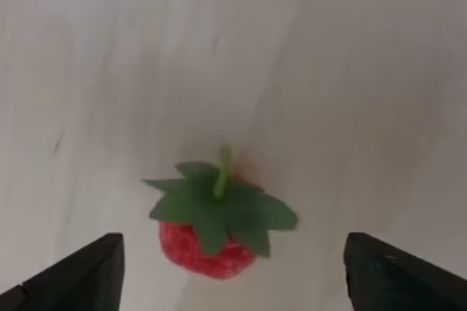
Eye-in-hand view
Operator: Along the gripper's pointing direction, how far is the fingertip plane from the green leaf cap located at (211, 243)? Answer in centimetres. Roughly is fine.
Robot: The green leaf cap: 1 centimetre.
